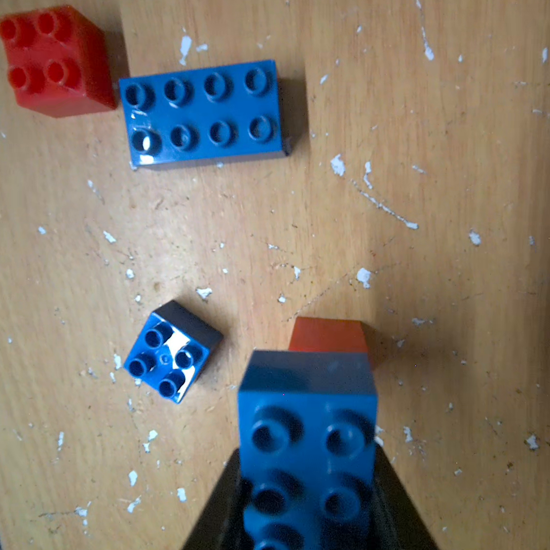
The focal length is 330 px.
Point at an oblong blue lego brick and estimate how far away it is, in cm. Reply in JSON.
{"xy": [200, 117], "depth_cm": 13.1}
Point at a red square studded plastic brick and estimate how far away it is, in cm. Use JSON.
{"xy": [54, 44], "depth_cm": 13.2}
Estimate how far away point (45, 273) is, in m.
0.168
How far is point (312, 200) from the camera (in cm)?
15.1
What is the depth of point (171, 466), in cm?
18.5
